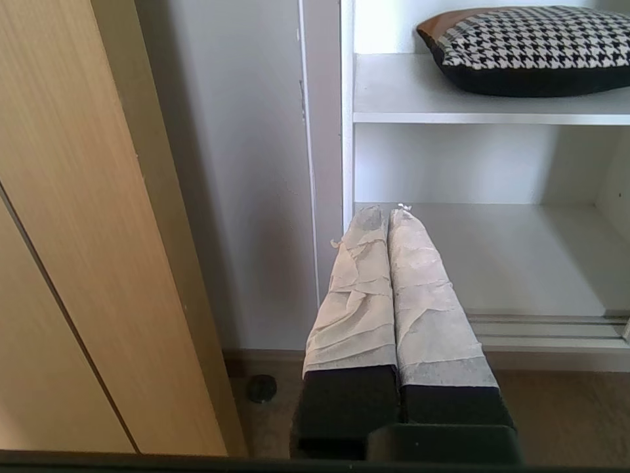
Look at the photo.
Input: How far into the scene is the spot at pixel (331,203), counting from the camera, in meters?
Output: 0.667
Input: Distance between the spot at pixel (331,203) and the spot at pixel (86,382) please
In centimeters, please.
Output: 39.3
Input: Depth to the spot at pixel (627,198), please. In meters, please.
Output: 1.110
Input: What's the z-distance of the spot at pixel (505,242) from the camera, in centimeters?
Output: 114.4
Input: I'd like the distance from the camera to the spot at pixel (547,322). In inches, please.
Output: 35.5
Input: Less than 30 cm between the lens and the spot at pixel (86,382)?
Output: No.
